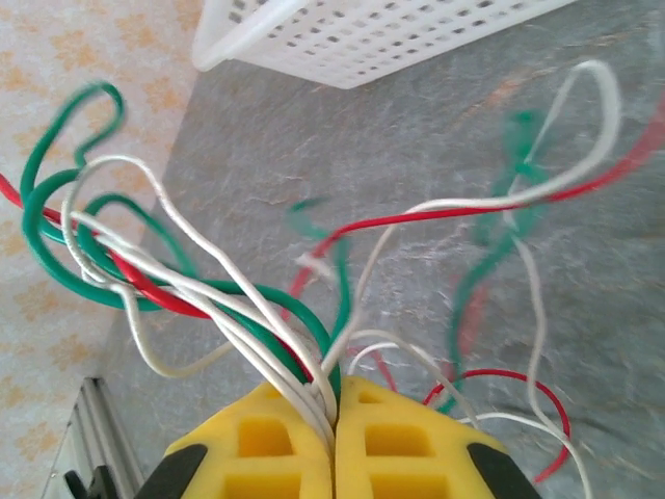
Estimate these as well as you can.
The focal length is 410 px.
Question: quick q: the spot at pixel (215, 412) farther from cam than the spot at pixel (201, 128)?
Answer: No.

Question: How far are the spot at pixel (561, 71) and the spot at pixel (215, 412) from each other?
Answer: 32.3 cm.

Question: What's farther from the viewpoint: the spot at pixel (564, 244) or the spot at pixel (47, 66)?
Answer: The spot at pixel (47, 66).

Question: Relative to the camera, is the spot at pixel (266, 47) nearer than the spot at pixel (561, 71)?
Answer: No.

